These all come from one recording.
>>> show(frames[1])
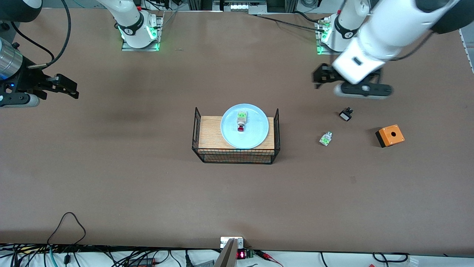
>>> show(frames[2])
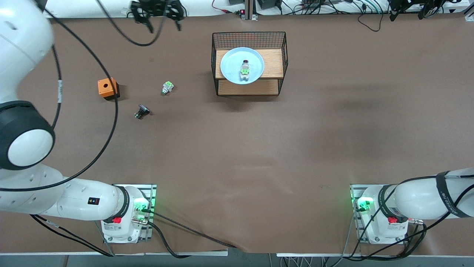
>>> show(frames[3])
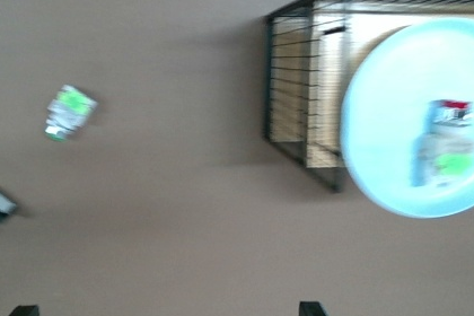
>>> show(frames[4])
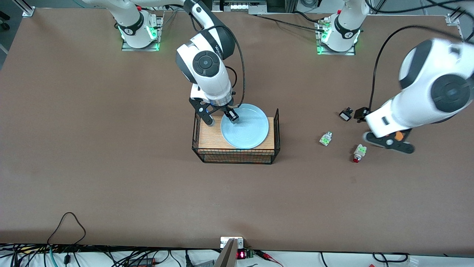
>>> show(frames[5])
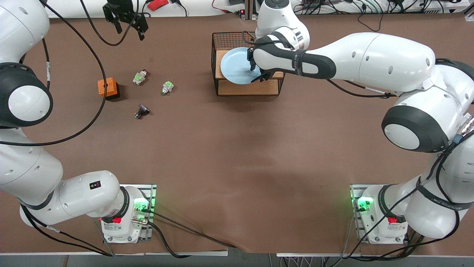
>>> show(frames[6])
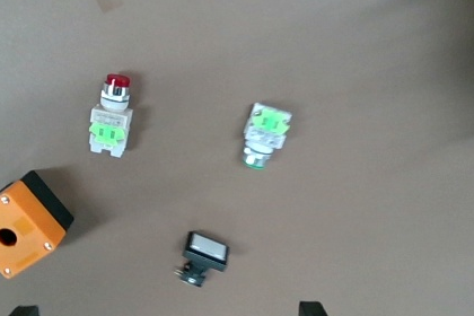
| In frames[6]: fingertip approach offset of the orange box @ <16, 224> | 273 millimetres |
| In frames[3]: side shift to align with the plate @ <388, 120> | right by 185 millimetres |
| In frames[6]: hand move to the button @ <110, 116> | left by 79 millimetres / up by 69 millimetres / forward by 282 millimetres |
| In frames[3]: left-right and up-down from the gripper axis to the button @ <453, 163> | right by 252 millimetres / up by 25 millimetres |
